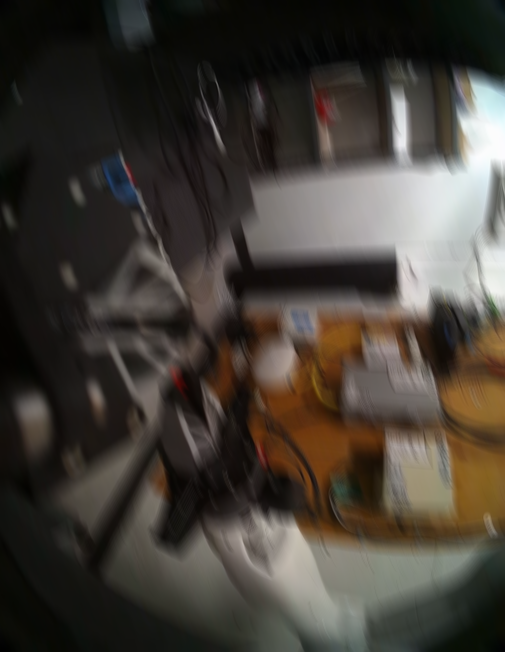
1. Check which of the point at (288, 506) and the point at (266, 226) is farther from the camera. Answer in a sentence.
Between the point at (288, 506) and the point at (266, 226), the object deeper in the scene is the point at (266, 226).
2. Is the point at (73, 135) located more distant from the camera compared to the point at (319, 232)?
No
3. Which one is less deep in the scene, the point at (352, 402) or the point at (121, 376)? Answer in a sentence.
Of the point at (121, 376) and the point at (352, 402), the one nearer the lens is the point at (121, 376).
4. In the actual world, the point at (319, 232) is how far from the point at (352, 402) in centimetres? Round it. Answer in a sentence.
The vector from the point at (319, 232) to the point at (352, 402) has a length of 131 centimetres.
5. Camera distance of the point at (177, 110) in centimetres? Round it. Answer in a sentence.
The point at (177, 110) lies at roughly 32 centimetres from the camera.
